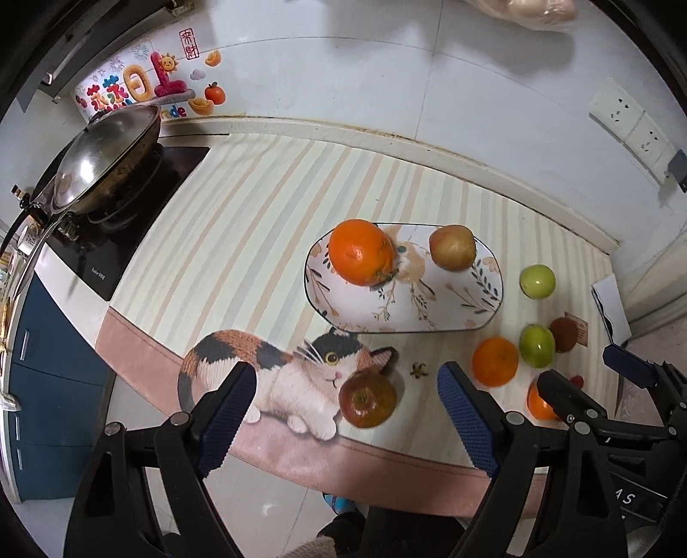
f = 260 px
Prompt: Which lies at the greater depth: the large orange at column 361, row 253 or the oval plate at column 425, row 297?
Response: The oval plate.

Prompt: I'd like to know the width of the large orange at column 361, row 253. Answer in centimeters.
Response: 7.6 cm.

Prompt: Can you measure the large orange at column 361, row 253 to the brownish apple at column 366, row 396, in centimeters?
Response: 15.4 cm.

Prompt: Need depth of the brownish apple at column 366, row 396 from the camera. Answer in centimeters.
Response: 25.4 cm.

